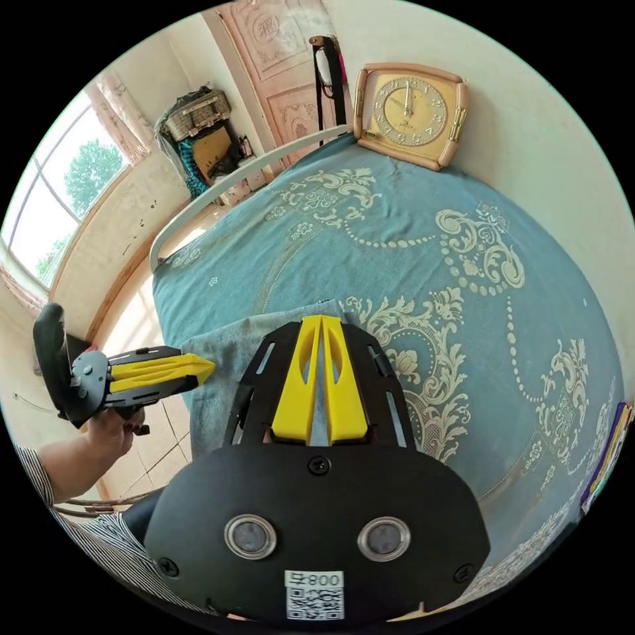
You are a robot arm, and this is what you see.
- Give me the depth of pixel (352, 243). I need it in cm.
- 30.9 centimeters
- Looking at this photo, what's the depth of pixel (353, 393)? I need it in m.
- 0.072 meters
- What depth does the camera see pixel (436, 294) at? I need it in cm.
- 24.4 centimeters
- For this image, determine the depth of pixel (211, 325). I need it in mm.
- 278 millimeters
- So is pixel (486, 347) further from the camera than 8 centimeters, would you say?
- yes
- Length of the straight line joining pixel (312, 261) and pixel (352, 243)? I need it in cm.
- 8.0 centimeters
